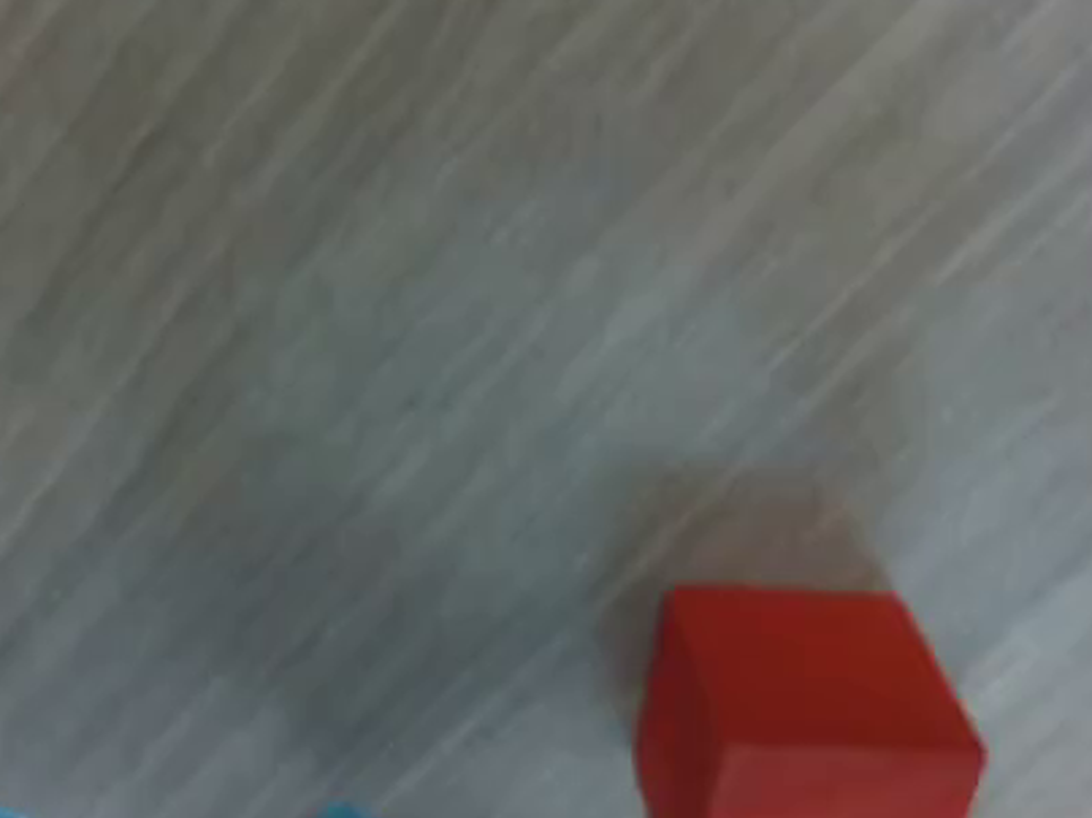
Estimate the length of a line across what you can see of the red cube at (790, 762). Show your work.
Real size ≈ 3.7 cm
Opposite edges: (634, 755), (978, 771)
Size in the image = sqrt((978 - 634)^2 + (771 - 755)^2) = 344 px
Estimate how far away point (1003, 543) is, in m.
0.176
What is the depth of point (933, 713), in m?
0.162
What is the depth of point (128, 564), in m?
0.175
